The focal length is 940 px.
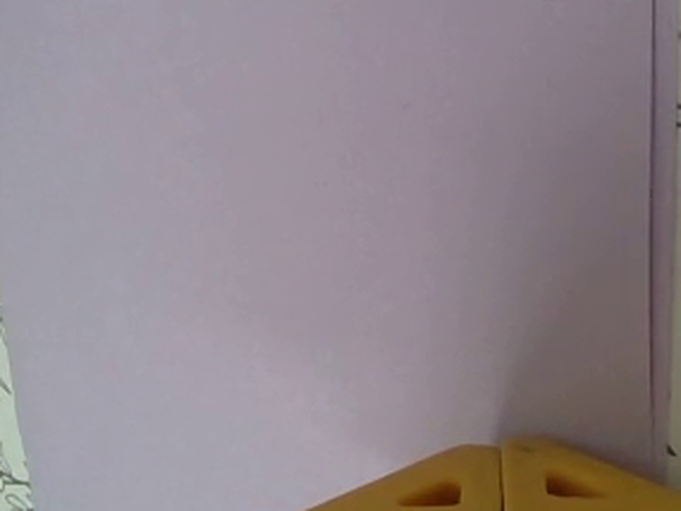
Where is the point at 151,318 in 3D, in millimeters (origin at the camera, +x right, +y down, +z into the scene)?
(-23, 8, 126)

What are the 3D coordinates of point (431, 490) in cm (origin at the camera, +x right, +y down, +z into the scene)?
(0.8, 2.0, 8.4)

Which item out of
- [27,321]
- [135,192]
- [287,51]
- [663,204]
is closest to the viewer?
[663,204]

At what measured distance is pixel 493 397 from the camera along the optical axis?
0.093 metres

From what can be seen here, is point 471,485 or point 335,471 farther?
point 335,471

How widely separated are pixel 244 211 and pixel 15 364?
6.3cm

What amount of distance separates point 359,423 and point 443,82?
0.136 ft

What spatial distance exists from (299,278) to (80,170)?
3.8 centimetres

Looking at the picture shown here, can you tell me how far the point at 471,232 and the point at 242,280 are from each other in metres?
0.034

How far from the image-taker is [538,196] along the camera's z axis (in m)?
0.081

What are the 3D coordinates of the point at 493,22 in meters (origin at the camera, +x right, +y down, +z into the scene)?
(0.013, -0.020, 0.078)

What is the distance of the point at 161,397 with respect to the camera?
13.1 centimetres

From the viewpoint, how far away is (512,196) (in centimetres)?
8.3

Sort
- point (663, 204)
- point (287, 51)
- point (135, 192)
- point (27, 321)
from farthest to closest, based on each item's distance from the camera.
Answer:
point (27, 321)
point (135, 192)
point (287, 51)
point (663, 204)

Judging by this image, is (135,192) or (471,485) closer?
(471,485)

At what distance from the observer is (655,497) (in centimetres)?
7.7

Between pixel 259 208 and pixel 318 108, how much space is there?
0.62 inches

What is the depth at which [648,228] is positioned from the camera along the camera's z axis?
0.075 m

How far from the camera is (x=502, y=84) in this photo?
8.0 cm

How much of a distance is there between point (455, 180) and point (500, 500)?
0.028 metres

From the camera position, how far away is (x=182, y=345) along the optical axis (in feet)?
0.406

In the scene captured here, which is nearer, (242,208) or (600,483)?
(600,483)

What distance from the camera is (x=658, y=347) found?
3.08 inches
